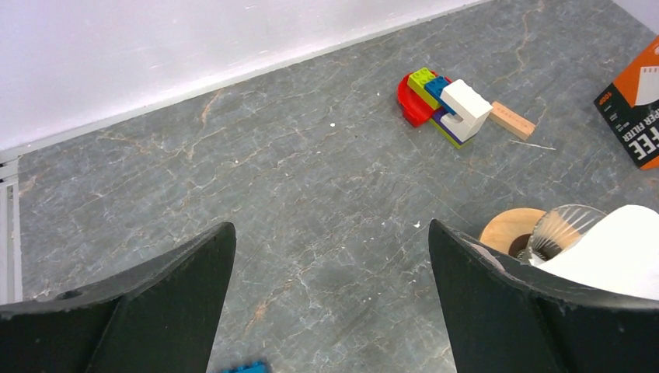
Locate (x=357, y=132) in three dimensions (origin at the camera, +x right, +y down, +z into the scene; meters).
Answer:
(0.035, -0.086, 0.525)

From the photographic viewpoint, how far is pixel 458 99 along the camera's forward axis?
45.4cm

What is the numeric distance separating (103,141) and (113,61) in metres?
0.124

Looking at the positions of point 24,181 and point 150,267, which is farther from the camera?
point 24,181

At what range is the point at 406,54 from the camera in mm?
600

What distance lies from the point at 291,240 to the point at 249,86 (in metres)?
0.283

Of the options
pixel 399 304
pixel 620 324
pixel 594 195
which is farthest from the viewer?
pixel 594 195

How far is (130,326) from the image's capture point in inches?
2.85

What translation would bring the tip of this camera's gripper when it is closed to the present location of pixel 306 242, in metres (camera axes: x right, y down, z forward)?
(-0.036, 0.054, 0.297)

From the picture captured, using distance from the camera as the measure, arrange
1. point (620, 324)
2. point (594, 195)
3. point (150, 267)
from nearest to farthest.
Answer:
point (620, 324)
point (150, 267)
point (594, 195)

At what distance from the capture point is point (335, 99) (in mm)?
554

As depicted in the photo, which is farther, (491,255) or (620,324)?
(491,255)

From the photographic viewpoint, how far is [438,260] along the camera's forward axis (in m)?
0.134

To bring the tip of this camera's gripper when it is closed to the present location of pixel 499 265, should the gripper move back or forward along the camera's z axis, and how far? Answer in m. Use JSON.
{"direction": "back", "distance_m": 0.055}

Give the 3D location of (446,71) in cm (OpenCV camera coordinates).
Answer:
(19.4, -20.2, 58.1)

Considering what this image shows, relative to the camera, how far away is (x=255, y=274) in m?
0.428

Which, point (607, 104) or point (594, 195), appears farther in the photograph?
point (607, 104)

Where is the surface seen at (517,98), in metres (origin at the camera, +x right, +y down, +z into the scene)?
(0.304, -0.148, 0.554)

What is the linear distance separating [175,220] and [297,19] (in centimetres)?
37.4

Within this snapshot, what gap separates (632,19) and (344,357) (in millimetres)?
802

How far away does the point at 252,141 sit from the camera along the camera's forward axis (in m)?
0.518

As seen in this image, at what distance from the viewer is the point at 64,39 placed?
1.441ft

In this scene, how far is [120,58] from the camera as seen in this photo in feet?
1.609

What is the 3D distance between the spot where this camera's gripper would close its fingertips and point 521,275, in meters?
0.081

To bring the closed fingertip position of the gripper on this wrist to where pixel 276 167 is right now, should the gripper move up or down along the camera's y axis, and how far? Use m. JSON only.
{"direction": "up", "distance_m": 0.048}

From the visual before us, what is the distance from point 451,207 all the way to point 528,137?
0.569 feet

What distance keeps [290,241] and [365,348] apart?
16.0 centimetres
